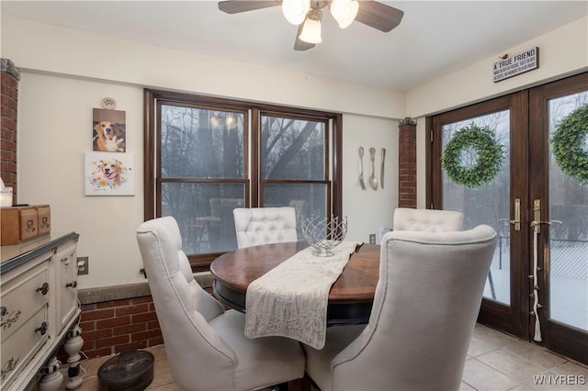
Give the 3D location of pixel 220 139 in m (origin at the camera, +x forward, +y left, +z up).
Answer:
(2.93, 0.72, 0.55)

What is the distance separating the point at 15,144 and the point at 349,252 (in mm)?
2429

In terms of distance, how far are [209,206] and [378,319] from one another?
85.8 inches

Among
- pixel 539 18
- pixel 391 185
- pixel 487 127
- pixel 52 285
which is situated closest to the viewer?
pixel 52 285

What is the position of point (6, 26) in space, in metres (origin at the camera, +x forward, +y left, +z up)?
(2.07, 1.99, 1.18)

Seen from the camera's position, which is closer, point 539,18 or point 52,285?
point 52,285

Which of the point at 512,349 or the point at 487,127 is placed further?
the point at 487,127

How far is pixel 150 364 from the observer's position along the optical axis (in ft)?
6.50

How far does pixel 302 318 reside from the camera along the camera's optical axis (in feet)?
3.91

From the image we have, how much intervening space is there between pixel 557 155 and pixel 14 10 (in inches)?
159

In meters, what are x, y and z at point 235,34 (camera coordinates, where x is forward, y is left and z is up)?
(2.34, 0.46, 1.26)

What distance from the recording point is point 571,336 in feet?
7.35

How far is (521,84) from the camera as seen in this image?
2496 millimetres

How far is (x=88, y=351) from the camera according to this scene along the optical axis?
90.1 inches

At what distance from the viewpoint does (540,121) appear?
2449mm

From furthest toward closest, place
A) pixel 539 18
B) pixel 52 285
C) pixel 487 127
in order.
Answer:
pixel 487 127 → pixel 539 18 → pixel 52 285

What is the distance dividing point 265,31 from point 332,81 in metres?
1.16

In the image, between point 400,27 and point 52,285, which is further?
point 400,27

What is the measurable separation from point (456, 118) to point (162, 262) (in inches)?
126

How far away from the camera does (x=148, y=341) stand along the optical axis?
247 centimetres

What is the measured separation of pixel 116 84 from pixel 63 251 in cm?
142

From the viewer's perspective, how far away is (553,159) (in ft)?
7.75

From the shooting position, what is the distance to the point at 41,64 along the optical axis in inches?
84.6
